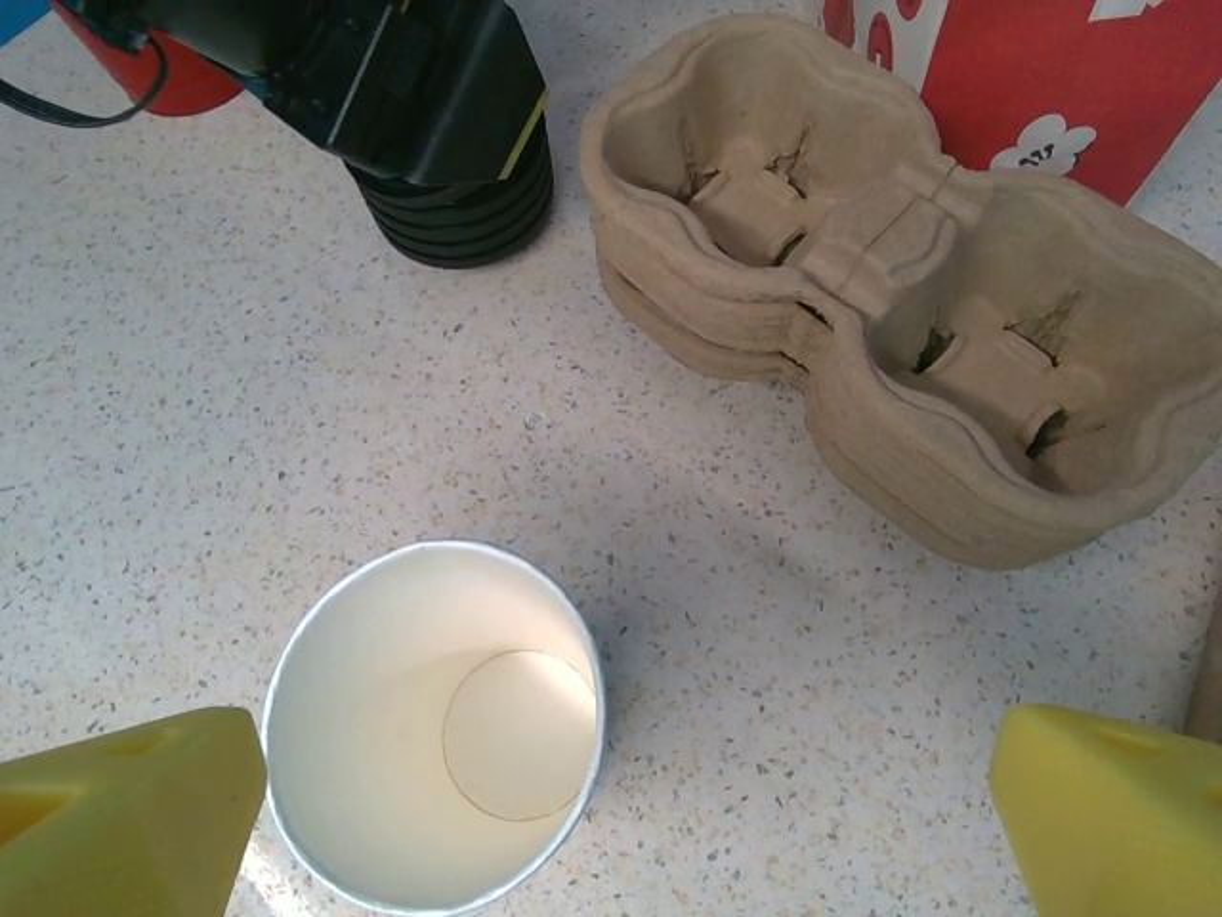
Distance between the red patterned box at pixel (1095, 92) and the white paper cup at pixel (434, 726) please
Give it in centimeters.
33.6 cm

